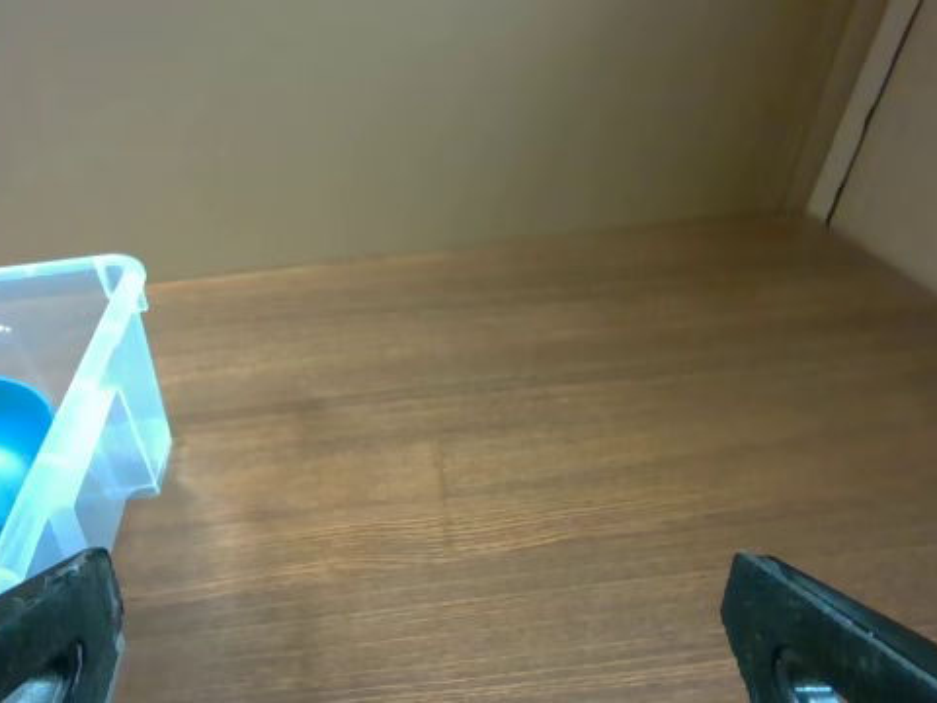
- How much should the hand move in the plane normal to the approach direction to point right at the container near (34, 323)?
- left: 269 millimetres and down: 86 millimetres
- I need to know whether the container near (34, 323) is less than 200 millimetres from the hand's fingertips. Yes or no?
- no
